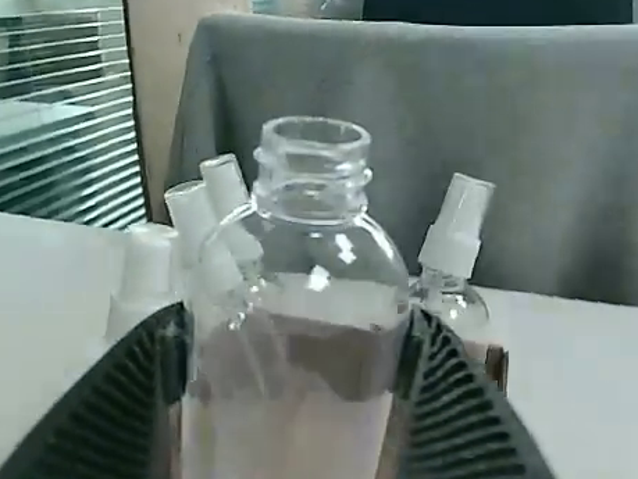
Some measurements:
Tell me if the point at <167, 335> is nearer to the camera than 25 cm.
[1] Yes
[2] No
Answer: 1
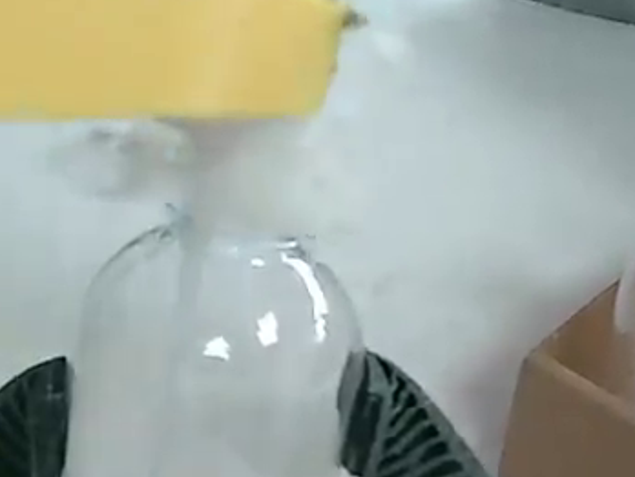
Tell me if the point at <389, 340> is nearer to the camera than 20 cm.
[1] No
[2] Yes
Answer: 1
